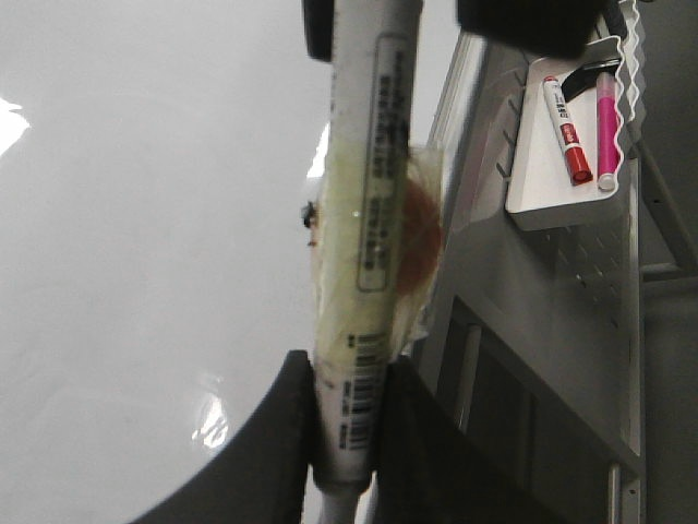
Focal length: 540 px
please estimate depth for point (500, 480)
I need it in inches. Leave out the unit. 2.8
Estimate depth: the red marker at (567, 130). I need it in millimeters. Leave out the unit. 473
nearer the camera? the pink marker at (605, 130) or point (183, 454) point (183, 454)
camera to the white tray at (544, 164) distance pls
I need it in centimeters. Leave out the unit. 46.6
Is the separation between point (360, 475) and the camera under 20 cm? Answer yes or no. Yes.
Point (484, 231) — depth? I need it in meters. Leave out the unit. 0.405
